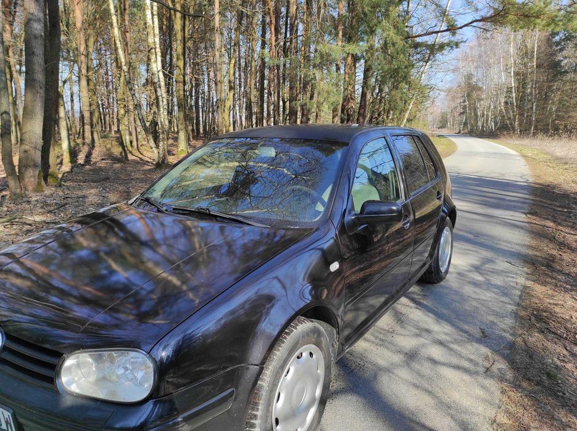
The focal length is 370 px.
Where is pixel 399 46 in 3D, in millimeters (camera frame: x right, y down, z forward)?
(3516, -5352, 11789)

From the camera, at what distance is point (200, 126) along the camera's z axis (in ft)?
134

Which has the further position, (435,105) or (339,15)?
(435,105)

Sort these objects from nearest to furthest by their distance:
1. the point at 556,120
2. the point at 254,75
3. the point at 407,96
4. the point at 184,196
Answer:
the point at 184,196 → the point at 407,96 → the point at 254,75 → the point at 556,120

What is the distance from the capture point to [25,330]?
1574 mm

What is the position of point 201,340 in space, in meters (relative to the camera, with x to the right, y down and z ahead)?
(-0.35, 0.50, 1.51)

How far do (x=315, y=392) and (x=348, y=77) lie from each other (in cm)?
1218

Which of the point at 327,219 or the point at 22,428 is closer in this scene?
the point at 22,428

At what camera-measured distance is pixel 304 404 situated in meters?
2.00

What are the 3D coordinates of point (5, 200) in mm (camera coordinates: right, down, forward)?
(-5437, -296, 7148)

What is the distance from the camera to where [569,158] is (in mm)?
17828

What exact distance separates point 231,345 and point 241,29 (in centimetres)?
2149

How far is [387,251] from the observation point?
9.18 feet

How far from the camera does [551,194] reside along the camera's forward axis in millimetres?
9656

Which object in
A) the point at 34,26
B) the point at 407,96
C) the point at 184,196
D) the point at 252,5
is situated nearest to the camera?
the point at 184,196

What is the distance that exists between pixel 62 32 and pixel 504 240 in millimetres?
20247

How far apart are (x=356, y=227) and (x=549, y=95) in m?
44.8

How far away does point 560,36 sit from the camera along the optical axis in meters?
35.8

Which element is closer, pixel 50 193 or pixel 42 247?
pixel 42 247

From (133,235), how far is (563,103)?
4314 centimetres

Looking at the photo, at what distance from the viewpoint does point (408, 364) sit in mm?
2832

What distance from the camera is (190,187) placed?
9.43 ft

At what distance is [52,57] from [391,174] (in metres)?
9.23
